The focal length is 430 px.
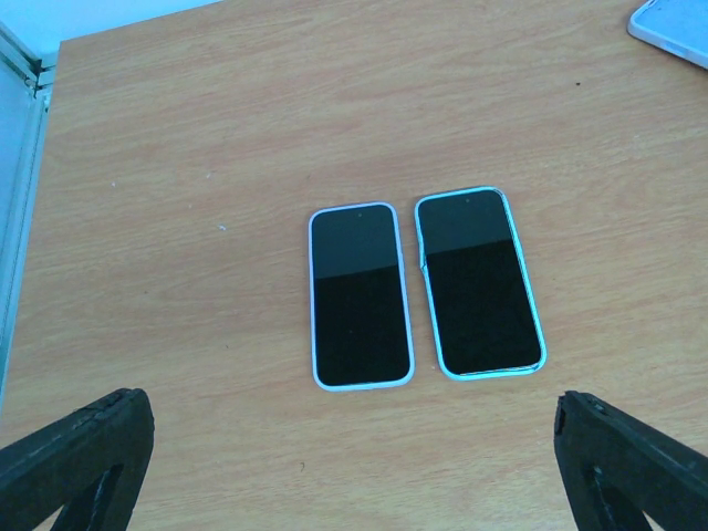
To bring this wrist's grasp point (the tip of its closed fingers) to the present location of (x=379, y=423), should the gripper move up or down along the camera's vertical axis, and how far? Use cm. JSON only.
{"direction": "down", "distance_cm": 8.3}

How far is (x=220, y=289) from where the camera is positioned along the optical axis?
0.373m

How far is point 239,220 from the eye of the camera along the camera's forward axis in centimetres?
39.6

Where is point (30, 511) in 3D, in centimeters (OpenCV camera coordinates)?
(-4.6, 3.6, 6.1)

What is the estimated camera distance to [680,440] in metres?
0.283

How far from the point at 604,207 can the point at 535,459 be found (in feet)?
0.670

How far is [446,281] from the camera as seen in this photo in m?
0.337

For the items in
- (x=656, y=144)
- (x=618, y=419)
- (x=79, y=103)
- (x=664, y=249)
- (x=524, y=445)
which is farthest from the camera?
(x=79, y=103)

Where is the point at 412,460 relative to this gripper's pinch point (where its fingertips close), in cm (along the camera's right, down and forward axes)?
(4.3, 10.5, 20.7)

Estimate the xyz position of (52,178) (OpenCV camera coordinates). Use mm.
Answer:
(-312, -88, 449)

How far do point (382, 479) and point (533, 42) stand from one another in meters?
0.419

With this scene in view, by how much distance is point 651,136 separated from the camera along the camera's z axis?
36.7cm

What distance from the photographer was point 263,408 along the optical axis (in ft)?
1.083

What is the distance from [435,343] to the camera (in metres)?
0.329

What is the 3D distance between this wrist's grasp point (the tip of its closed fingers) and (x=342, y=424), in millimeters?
238

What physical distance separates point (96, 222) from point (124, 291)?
0.279 ft

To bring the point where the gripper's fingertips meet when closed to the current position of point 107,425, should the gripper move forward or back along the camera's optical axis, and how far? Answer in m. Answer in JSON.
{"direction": "back", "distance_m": 0.017}

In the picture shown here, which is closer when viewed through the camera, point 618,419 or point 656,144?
point 618,419

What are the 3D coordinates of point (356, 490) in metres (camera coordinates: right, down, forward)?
(0.004, 0.159, 0.300)

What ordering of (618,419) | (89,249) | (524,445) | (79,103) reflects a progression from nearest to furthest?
(618,419) → (524,445) → (89,249) → (79,103)

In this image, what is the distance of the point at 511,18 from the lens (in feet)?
1.437

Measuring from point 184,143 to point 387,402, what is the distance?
322 mm

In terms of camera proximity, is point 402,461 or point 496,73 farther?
point 496,73

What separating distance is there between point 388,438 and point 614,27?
17.09 inches

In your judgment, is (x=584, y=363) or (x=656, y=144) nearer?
(x=584, y=363)

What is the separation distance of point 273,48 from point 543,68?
280 mm

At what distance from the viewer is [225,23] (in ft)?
1.634
